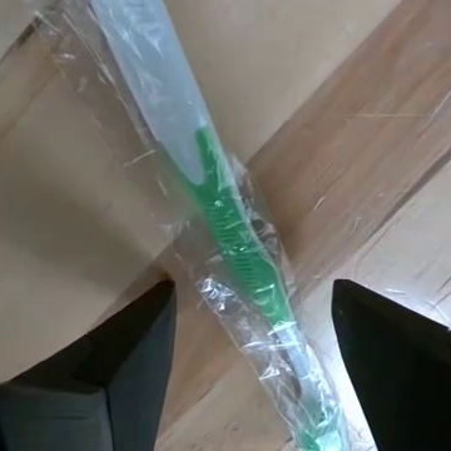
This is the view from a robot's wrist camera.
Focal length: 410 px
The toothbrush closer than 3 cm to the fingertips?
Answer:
No
